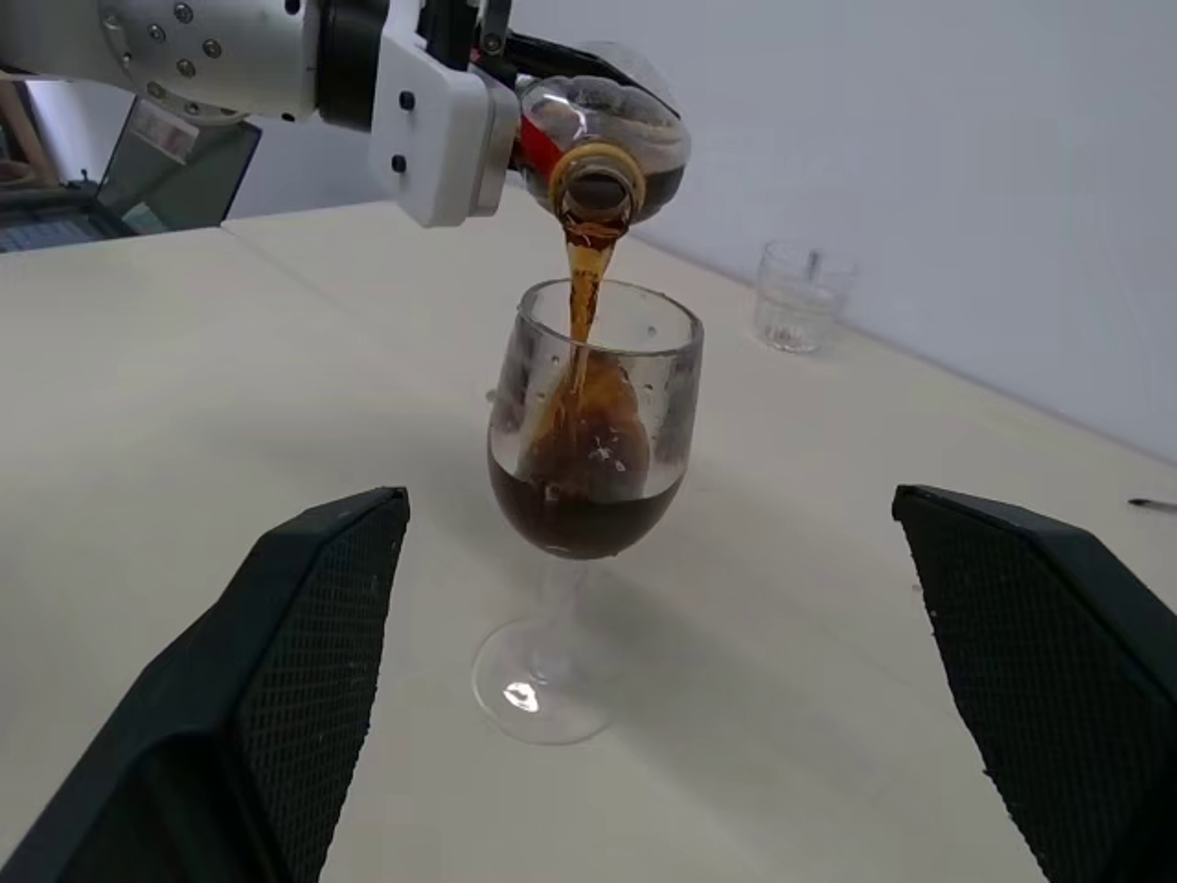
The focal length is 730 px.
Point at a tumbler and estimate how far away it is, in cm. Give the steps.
Position in the image: (800, 293)
Opposite edges: (783, 350), (811, 249)
Apparent size = √((811 - 783)² + (350 - 249)²) = 105 px
Actual size ≈ 8.7 cm
Depth = focal length × actual size / apparent size = 730 × 8.7 / 105 = 60.5 cm
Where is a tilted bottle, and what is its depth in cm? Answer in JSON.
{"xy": [600, 140], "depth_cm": 22.4}
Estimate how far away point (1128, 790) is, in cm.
6.1
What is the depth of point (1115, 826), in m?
0.062
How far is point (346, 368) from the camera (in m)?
0.487
